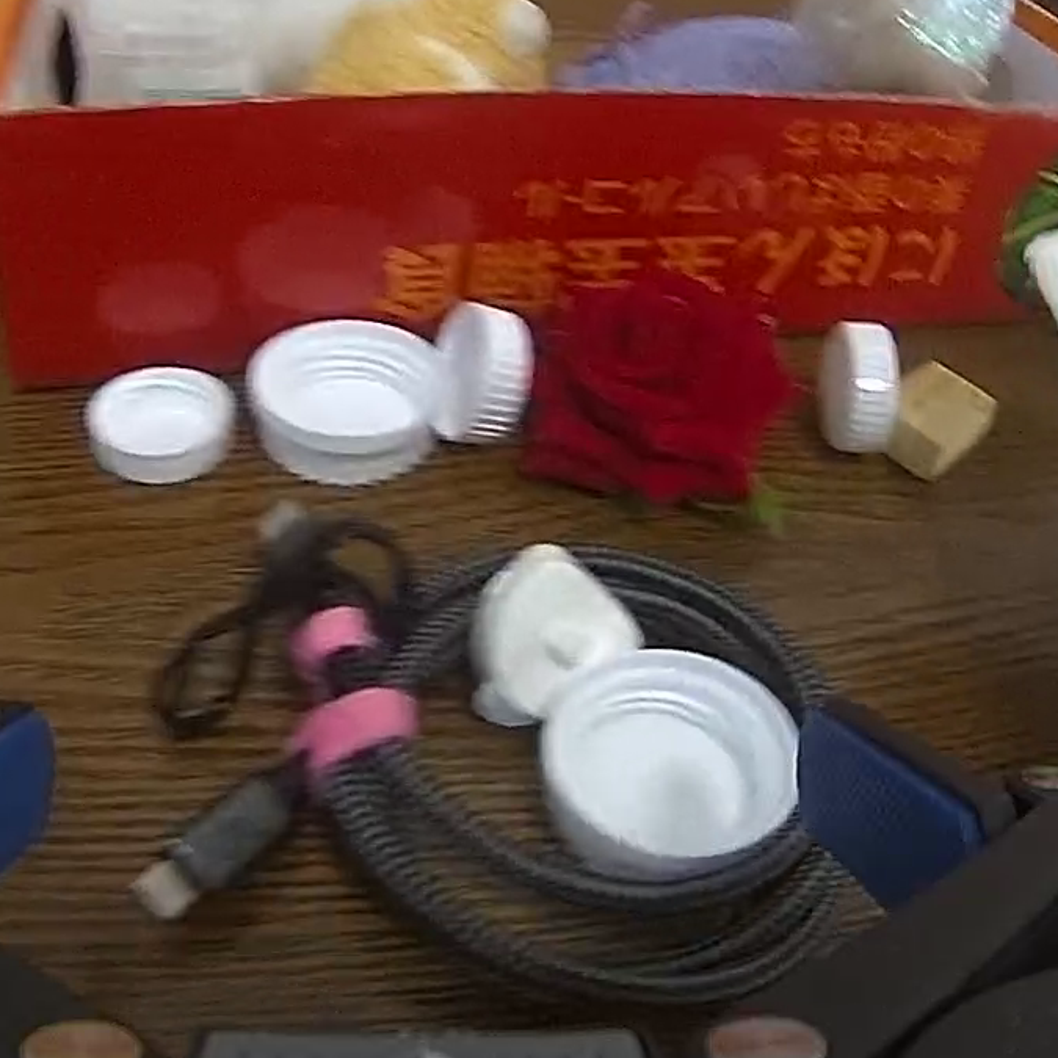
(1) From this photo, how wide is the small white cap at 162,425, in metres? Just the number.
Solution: 0.031
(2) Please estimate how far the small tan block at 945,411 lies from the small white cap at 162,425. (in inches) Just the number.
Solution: 7.0
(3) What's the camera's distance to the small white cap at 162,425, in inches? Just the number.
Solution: 9.5
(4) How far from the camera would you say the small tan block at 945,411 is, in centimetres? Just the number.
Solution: 25.8
